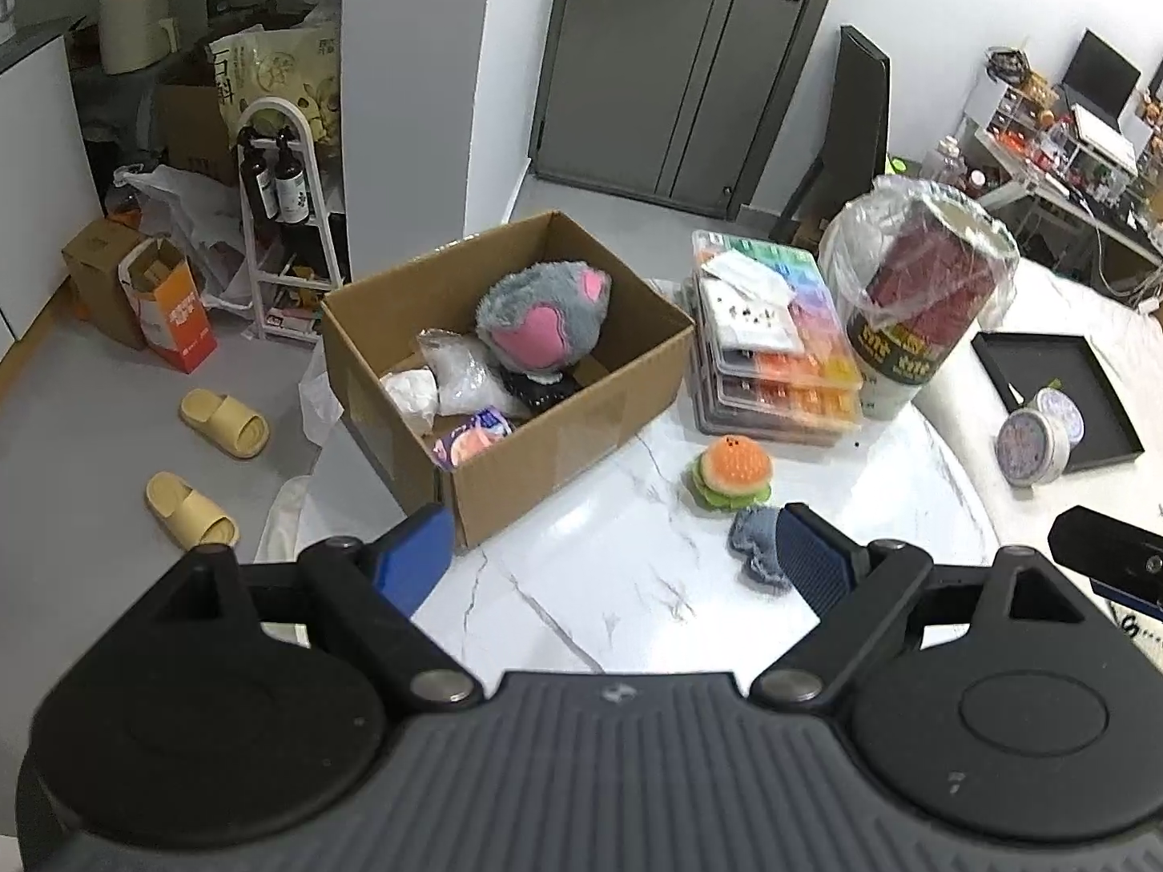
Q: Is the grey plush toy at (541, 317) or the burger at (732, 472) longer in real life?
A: the grey plush toy
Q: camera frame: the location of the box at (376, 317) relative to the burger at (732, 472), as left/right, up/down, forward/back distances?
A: left by 9.6in, then up by 4.2in, then back by 1.0in
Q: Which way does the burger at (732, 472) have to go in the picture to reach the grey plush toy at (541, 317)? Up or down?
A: up
